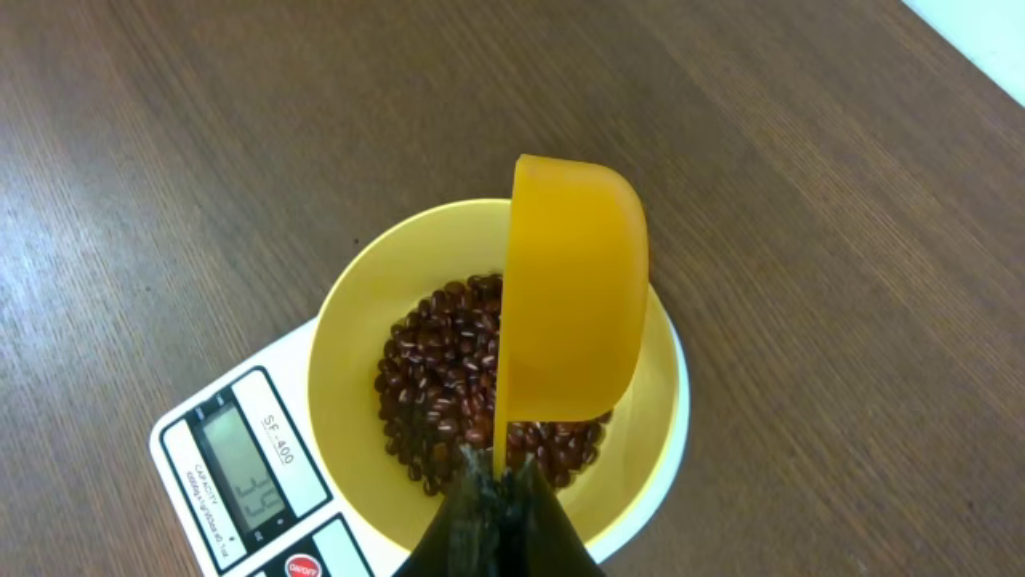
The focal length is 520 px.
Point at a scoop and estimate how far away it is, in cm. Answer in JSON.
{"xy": [574, 290], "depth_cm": 10.6}
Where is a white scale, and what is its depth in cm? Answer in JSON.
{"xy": [273, 526], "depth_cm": 21.2}
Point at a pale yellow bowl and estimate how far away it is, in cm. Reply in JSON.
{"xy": [442, 247], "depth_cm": 19.8}
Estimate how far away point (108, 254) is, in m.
0.27
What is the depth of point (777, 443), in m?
0.24
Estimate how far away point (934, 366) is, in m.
0.25
